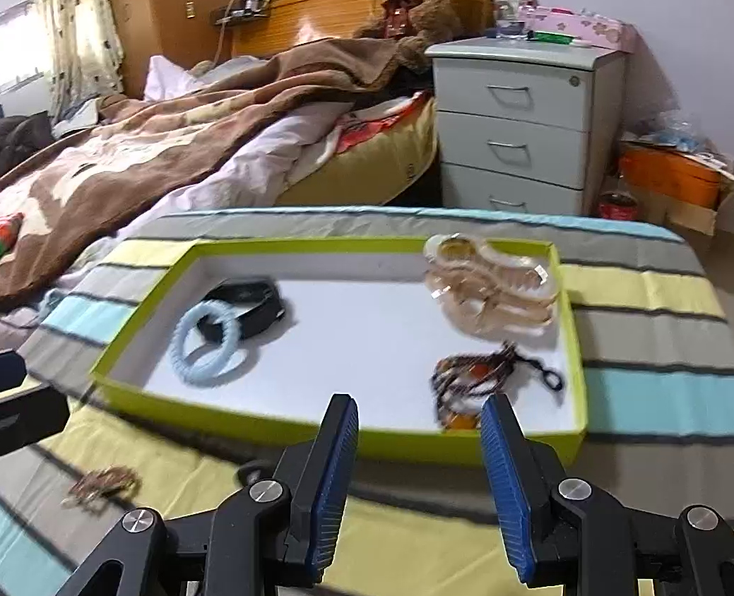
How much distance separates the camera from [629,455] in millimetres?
176

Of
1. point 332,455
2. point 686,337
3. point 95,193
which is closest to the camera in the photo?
point 332,455

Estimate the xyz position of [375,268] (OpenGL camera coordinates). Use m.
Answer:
(0.006, 0.021, -0.314)

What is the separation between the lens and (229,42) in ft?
6.340

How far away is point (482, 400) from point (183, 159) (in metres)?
0.888

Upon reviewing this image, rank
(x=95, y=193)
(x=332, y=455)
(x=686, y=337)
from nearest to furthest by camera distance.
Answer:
1. (x=332, y=455)
2. (x=686, y=337)
3. (x=95, y=193)

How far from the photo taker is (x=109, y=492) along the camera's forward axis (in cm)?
20.2

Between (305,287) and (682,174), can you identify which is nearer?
(305,287)

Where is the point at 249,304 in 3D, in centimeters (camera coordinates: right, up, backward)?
(-8.7, -0.4, -31.2)

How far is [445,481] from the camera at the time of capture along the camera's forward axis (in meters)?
0.189

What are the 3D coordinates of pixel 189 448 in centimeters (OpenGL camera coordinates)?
(-10.2, -8.4, -22.3)

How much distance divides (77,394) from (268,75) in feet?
4.023

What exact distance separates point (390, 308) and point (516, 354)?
9.6cm

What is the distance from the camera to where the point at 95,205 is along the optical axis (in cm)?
68.1

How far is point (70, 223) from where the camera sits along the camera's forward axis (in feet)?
2.118

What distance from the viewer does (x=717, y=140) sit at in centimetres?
89.3

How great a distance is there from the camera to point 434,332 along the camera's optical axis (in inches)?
10.52

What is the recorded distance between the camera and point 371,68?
41.91 inches

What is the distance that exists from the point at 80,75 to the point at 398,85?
222.2 centimetres

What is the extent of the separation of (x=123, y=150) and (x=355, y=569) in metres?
1.258

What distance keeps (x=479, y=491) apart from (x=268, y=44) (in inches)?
85.23

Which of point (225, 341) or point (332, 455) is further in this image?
point (225, 341)

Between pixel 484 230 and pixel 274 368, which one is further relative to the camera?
pixel 484 230
